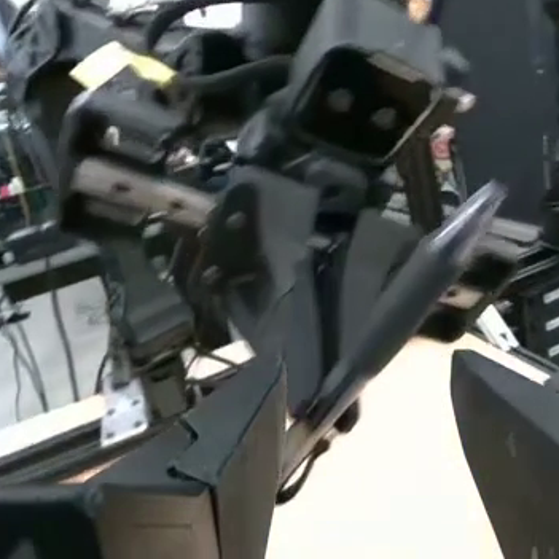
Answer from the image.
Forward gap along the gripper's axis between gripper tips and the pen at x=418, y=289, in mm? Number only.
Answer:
15
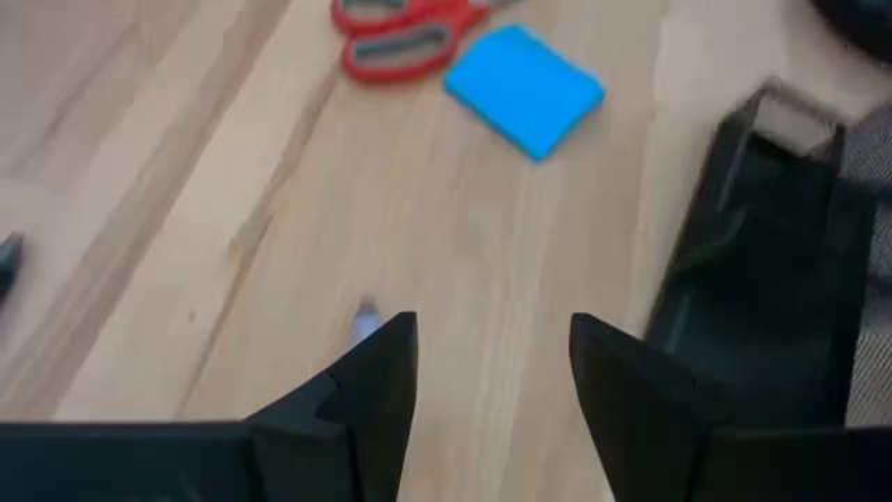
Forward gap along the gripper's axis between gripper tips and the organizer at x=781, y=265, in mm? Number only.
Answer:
114
